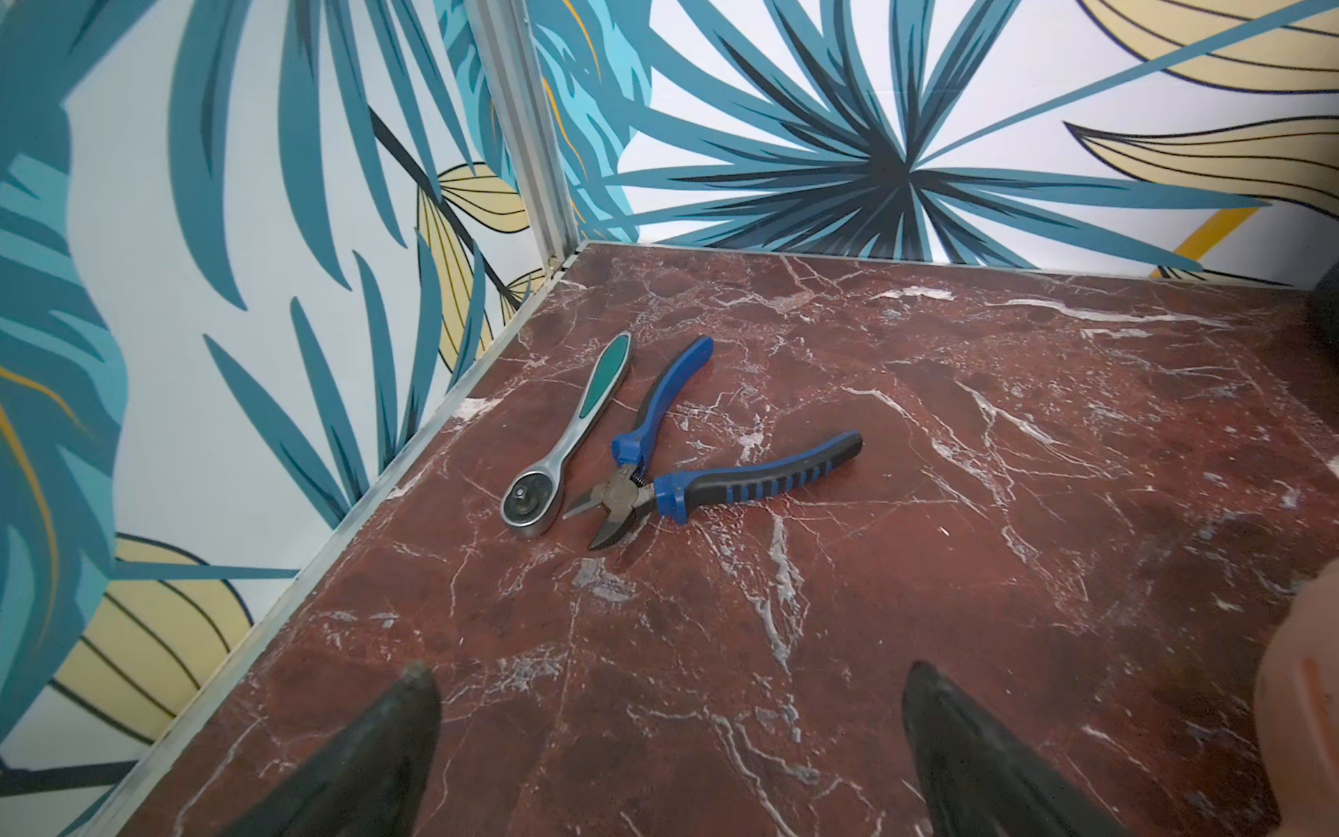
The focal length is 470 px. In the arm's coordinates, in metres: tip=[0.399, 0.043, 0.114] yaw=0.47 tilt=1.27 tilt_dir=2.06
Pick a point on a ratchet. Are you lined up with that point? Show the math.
Ratchet: pixel (572, 441)
Where the gripper would land if lowered vertically: (683, 791)
Error right in the picture ~ -0.059 m
Error up in the picture ~ 0.151 m
Picture right, in the arm's axes = (cos(yaw), sin(yaw)) = (cos(0.47), sin(0.47)) = (0.892, 0.453)
Picture up, in the arm's axes = (-sin(yaw), cos(yaw)) = (-0.453, 0.892)
Move = error right * picture right + error up * picture up = -0.059 * (0.892, 0.453) + 0.151 * (-0.453, 0.892) = (-0.121, 0.108) m
Goal = tip + move = (0.399, 0.043) + (-0.121, 0.108) = (0.278, 0.151) m
Length of the move = sqrt((-0.121)**2 + 0.108**2) = 0.162 m
Lined up (within 0.02 m)? 0.162 >= 0.02, so no
